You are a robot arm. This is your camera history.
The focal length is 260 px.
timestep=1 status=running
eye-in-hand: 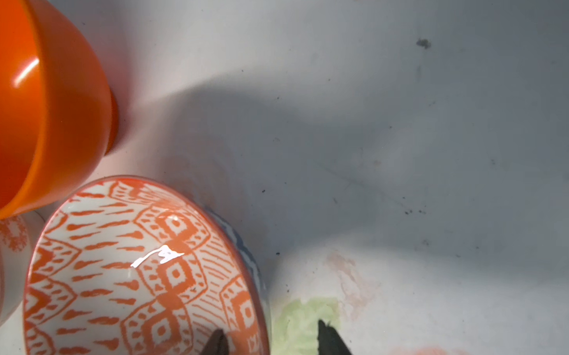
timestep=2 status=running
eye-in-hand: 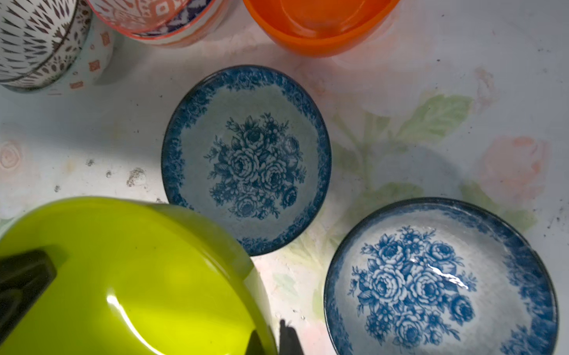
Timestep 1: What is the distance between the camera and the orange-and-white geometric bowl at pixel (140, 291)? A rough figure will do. Approximately 141 mm
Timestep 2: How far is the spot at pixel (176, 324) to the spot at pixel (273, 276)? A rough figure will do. Approximately 118 mm
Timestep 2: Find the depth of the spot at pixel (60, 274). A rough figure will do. Approximately 97 mm
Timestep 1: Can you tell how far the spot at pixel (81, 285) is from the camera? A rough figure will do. Approximately 124 mm
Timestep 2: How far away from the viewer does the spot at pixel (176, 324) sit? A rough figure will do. Approximately 111 mm
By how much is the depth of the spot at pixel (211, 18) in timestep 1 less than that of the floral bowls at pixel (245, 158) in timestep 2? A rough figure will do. 75 mm
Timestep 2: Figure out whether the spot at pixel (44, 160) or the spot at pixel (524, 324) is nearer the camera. The spot at pixel (524, 324)
